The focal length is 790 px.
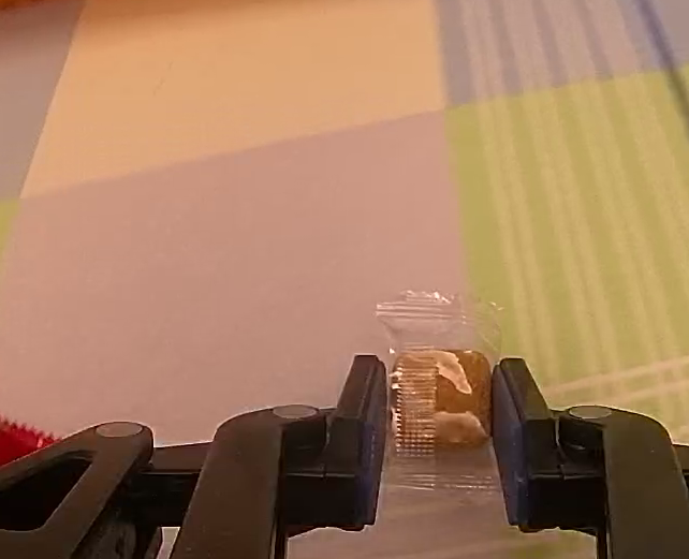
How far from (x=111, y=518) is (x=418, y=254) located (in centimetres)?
14.6

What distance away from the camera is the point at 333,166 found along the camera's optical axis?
0.238 metres

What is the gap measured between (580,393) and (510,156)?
77 millimetres

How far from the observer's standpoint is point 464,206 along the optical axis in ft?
0.722

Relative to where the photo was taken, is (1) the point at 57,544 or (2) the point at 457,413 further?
(2) the point at 457,413

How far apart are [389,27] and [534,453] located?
203 mm

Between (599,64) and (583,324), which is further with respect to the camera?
(599,64)

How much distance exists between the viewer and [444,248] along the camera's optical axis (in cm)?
21.4

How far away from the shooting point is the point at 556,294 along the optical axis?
0.652 feet

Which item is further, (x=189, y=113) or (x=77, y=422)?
(x=189, y=113)

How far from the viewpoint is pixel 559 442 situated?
0.322 ft

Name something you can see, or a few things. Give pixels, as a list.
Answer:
- clear wrapper (440, 392)

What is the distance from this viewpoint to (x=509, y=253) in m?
0.208

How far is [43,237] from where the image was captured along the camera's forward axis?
0.810ft

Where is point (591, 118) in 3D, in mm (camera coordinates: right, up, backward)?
(73, 47, -227)

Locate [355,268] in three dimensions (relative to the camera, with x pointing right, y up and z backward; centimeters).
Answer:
(0.3, 0.3, -21.7)

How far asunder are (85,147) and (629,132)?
0.179 meters

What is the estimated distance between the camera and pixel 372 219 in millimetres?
224
